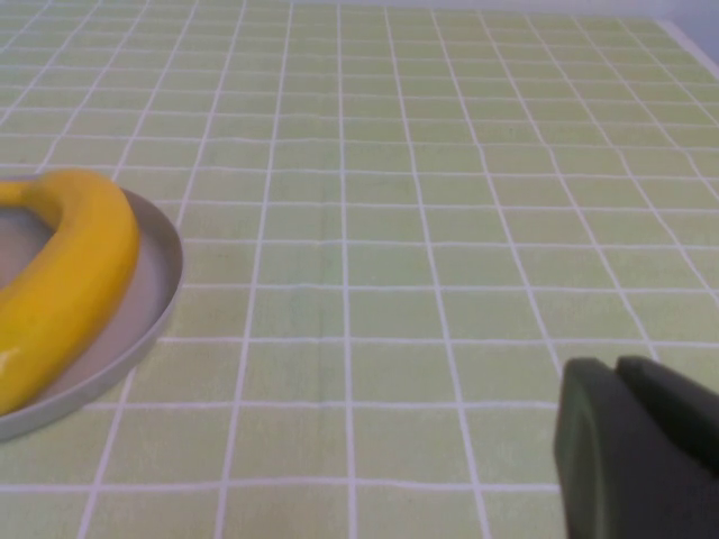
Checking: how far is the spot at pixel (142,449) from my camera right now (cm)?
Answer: 29 centimeters
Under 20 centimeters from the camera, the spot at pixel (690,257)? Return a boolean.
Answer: false
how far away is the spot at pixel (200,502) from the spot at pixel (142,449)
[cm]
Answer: 4 centimeters
